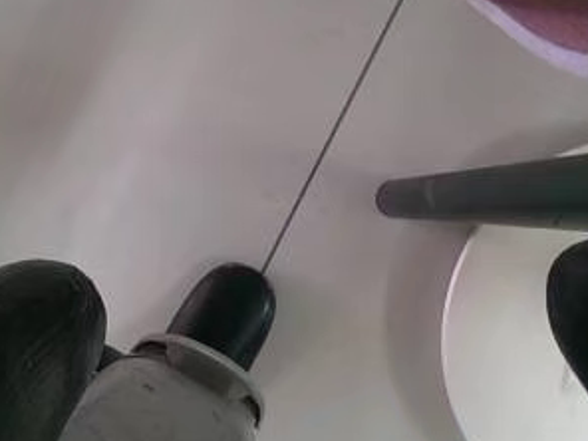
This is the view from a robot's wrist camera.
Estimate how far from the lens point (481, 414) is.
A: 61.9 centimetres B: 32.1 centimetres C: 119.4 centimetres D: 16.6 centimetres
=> A
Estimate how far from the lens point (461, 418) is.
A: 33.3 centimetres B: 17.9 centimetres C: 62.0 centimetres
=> C
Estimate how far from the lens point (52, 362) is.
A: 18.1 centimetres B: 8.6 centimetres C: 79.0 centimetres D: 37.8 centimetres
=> B
